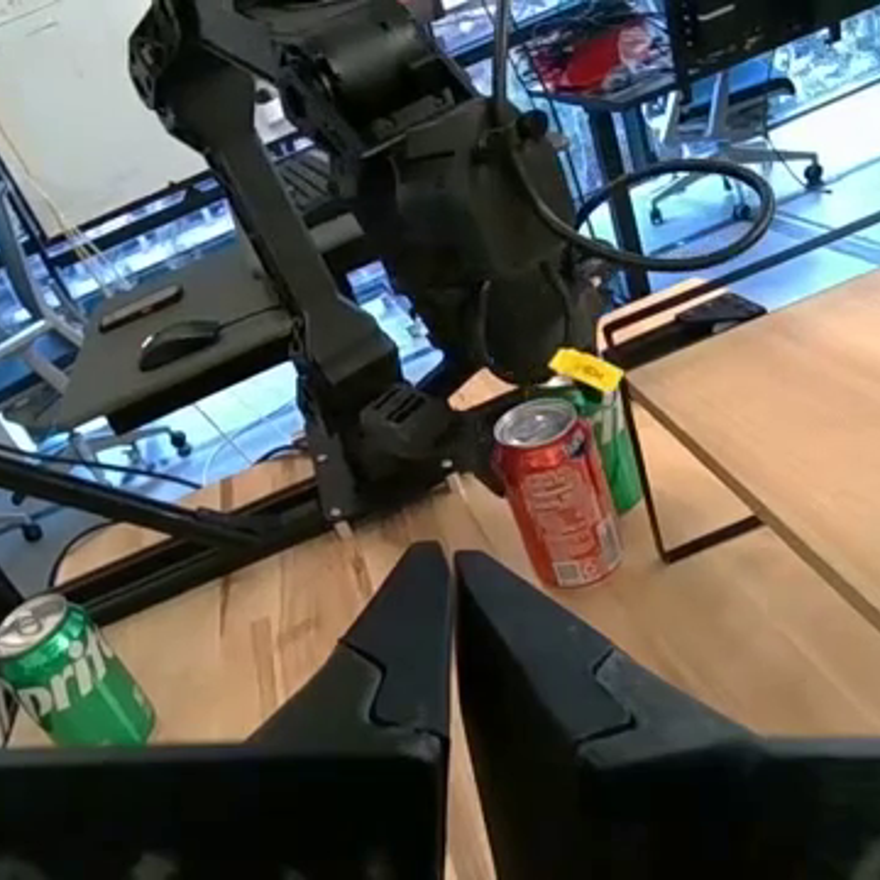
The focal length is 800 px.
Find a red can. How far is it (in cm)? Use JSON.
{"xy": [548, 453], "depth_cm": 48.8}
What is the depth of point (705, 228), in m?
3.049
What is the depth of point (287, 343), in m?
1.059
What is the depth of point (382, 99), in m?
0.395
